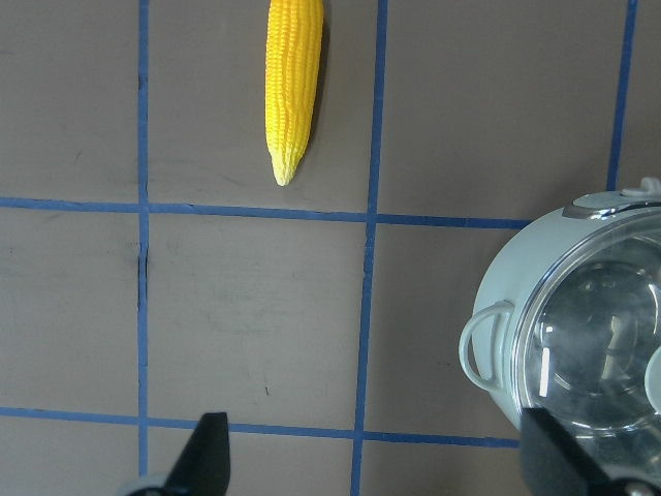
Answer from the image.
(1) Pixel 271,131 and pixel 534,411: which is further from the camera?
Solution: Pixel 271,131.
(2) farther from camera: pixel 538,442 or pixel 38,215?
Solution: Pixel 38,215.
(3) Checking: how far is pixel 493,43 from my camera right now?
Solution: 0.469 meters.
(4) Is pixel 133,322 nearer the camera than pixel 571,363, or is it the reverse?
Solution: Pixel 571,363.
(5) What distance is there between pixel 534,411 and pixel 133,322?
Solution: 0.472 meters.
